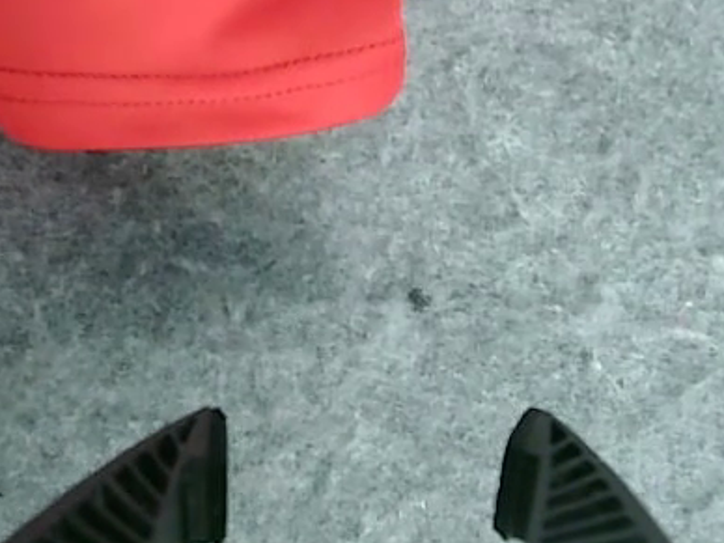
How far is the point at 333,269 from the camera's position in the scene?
20.7 centimetres

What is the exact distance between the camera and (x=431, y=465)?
0.200 metres

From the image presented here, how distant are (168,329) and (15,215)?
0.048m

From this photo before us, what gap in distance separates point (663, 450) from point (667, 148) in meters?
0.074

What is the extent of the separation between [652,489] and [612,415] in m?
0.019

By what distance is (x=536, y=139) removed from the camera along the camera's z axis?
8.53 inches

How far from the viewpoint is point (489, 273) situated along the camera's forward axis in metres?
0.210

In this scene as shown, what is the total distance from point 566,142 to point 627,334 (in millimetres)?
50

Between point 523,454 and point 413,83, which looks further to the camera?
point 413,83

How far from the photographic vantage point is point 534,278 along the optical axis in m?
0.210

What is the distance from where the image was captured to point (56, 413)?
7.73 inches

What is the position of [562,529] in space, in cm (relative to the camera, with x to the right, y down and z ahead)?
(2.3, 3.0, 10.2)

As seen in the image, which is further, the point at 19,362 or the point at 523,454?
the point at 19,362

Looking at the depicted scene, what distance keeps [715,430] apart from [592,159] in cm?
7.1

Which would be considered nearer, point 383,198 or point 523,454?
point 523,454

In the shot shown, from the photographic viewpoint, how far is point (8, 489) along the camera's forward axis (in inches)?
7.56

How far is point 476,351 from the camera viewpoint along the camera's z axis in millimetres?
206

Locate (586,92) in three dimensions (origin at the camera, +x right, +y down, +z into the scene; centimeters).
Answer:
(5.7, -4.5, 22.0)

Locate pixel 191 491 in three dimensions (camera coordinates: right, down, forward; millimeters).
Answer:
(-23, 30, 114)

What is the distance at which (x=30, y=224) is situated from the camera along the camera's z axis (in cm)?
20.5

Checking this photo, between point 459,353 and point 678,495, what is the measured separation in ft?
0.194
